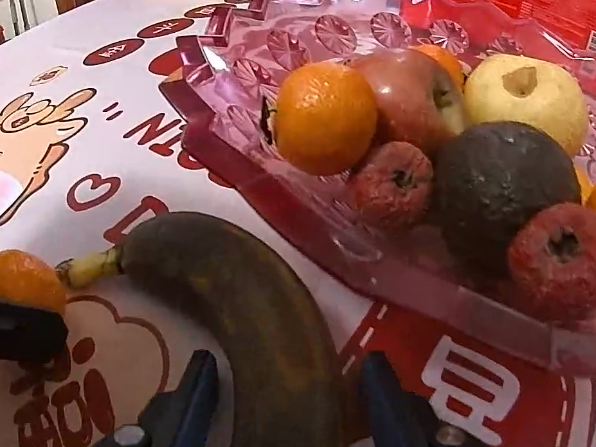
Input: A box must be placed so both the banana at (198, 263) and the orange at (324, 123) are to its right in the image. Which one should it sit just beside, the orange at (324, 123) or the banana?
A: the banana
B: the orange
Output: A: the banana
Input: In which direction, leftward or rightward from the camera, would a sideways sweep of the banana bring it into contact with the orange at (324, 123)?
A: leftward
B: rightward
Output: B: rightward
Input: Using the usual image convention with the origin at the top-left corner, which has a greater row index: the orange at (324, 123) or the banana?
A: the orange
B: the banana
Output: B: the banana
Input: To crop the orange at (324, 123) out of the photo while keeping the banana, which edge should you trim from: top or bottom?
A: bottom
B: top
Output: B: top
